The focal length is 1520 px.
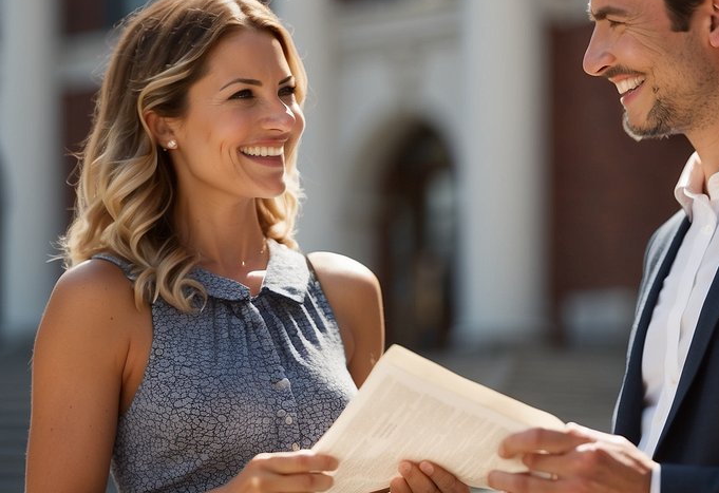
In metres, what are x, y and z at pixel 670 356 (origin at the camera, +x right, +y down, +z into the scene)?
(0.54, 0.19, 2.60)

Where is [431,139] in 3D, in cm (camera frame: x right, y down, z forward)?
(120, -177, 2526)

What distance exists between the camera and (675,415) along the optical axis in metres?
2.47

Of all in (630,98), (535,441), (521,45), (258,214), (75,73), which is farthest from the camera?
(75,73)

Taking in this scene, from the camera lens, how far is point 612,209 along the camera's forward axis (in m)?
22.4

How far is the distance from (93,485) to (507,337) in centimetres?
1922

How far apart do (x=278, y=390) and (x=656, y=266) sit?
780mm

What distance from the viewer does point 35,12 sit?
2733 cm

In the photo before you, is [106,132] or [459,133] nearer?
[106,132]

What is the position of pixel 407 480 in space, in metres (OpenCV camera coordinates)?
(0.09, 0.42, 2.73)

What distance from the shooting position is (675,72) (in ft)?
8.61

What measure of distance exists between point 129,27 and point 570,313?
19.8 meters

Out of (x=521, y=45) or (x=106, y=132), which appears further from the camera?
(x=521, y=45)

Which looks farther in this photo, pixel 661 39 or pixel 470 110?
pixel 470 110

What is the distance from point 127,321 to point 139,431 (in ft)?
0.68

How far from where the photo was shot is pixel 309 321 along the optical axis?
3145mm

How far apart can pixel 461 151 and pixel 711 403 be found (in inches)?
816

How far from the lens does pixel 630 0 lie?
8.63 ft

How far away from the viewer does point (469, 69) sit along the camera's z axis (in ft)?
73.5

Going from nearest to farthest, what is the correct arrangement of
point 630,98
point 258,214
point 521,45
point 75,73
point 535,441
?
point 535,441 < point 630,98 < point 258,214 < point 521,45 < point 75,73

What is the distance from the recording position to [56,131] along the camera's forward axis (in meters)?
27.9

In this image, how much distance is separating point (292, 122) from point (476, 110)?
1925 centimetres

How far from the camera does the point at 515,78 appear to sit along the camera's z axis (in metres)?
22.2
